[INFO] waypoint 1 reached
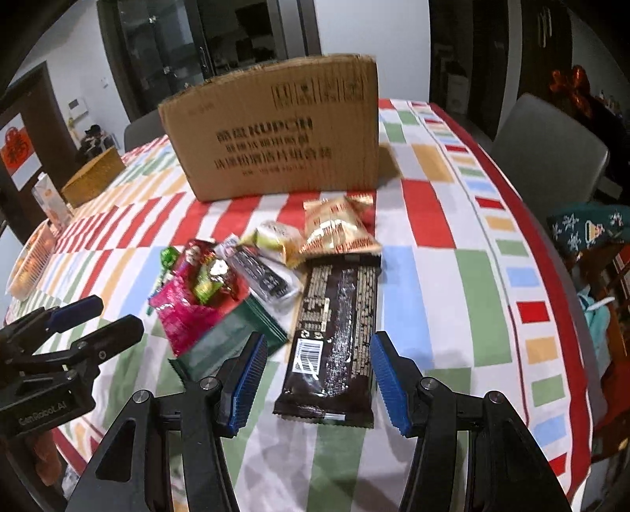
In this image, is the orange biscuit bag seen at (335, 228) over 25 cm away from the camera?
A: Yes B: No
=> B
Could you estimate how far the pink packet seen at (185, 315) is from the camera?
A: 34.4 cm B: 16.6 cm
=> B
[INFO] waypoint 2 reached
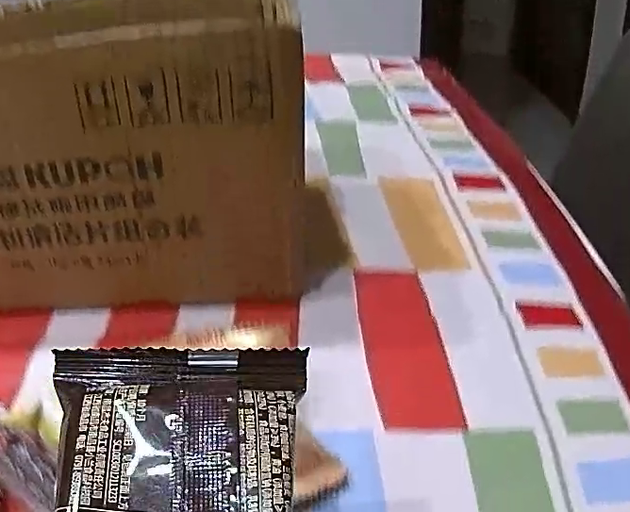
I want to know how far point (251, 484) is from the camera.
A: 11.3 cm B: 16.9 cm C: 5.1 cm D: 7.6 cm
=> A
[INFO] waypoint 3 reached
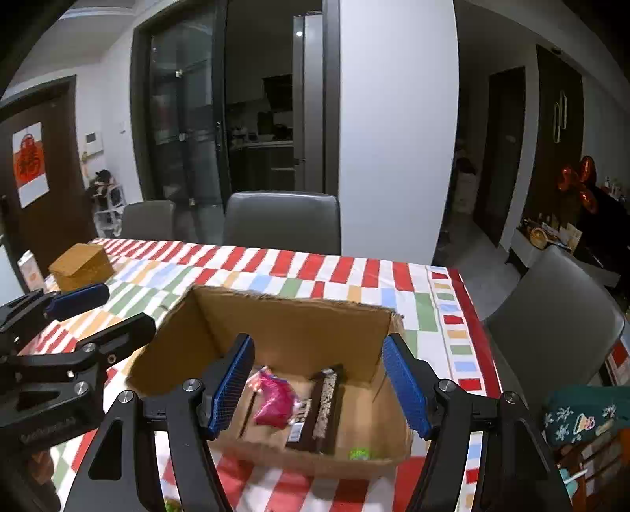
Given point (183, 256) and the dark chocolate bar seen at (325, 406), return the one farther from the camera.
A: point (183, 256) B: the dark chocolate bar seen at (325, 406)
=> A
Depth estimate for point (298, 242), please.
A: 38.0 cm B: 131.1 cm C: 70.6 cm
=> C
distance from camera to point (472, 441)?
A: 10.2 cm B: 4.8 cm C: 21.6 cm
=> C
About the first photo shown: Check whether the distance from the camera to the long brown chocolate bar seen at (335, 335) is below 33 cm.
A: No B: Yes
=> B
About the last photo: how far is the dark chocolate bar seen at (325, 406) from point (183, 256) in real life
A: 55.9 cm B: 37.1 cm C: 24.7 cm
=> A
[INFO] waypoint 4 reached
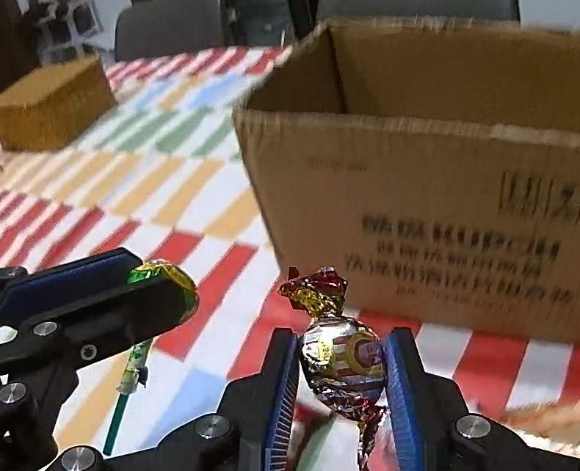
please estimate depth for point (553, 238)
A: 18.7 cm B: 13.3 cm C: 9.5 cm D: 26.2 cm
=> A
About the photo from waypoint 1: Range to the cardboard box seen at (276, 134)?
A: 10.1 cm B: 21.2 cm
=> B
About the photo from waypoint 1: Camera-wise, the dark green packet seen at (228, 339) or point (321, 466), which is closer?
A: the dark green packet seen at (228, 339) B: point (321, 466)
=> B
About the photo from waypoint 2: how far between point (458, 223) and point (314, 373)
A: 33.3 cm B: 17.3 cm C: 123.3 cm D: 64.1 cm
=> B
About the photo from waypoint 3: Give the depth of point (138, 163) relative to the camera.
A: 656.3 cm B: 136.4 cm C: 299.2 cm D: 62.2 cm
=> B
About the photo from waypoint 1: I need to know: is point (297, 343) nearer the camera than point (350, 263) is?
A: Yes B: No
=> A
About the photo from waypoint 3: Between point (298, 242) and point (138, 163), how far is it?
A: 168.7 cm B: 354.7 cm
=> A
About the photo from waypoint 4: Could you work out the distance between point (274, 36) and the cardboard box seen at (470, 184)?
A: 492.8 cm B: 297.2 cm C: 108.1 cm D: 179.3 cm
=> D
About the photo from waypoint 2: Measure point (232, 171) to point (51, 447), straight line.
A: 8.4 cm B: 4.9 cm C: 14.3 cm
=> C
